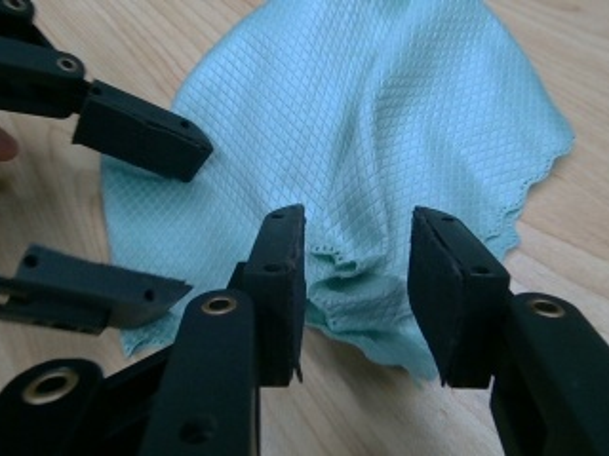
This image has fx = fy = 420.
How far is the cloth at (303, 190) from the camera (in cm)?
14.7
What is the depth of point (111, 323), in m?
0.111
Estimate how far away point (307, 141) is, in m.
0.138
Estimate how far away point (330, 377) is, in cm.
11.7
